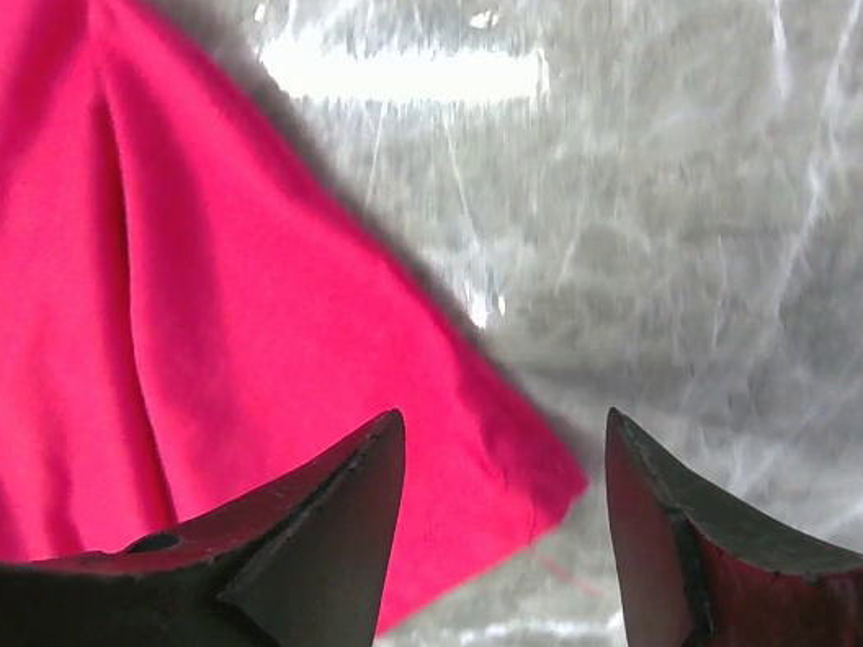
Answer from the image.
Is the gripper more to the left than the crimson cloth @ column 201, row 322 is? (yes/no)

No.

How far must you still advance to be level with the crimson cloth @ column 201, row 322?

Roughly 0.046 m ahead of the tips.

